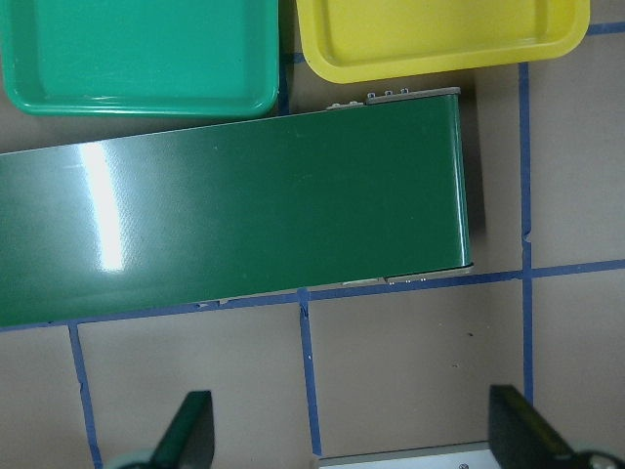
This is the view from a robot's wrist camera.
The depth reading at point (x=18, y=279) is 15.5 in.
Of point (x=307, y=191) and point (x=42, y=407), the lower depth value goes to point (x=307, y=191).
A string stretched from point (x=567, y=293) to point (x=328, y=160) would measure 11.9 in.
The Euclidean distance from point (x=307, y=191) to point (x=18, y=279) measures 10.4 in.
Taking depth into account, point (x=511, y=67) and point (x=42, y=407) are 23.8 in apart.
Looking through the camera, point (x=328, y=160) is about 15.2 in away.
